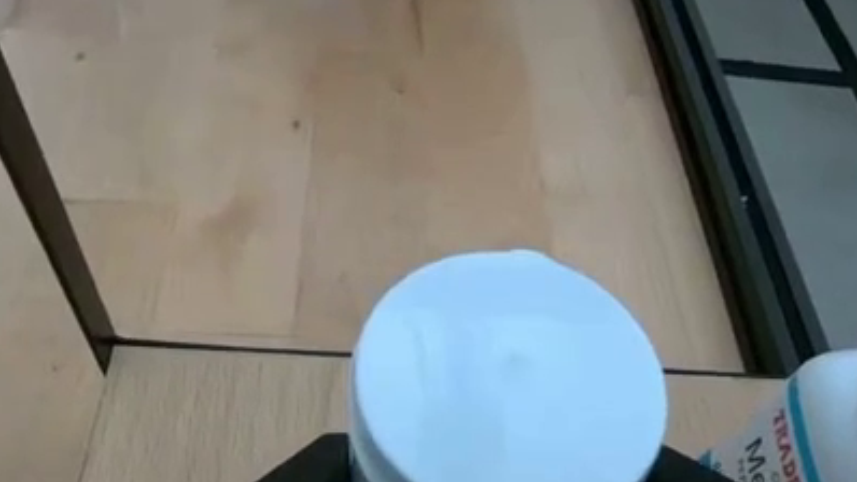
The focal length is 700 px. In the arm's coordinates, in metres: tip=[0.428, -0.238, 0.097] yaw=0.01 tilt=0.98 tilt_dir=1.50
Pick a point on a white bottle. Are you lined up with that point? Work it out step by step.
White bottle: at (504, 455)
Where the gripper would land if lowered vertically: (478, 460)
Gap right in the picture ≈ -0.003 m
Gap up in the picture ≈ -0.013 m
Picture right, in the arm's axes = (cos(yaw), sin(yaw)) = (cos(0.01), sin(0.01)) = (1.000, 0.010)
Picture up, in the arm's axes = (-sin(yaw), cos(yaw)) = (-0.010, 1.000)
Move = gap right × picture right + gap up × picture up = -0.003 × (1.000, 0.010) + (-0.013) × (-0.010, 1.000) = (-0.003, -0.013) m
Target = tip + move = (0.428, -0.238) + (-0.003, -0.013) = (0.425, -0.251) m
Length of the move = √((-0.003)² + (-0.013)²) = 0.013 m
Lined up (within 0.02 m)? 0.013 < 0.02, so yes
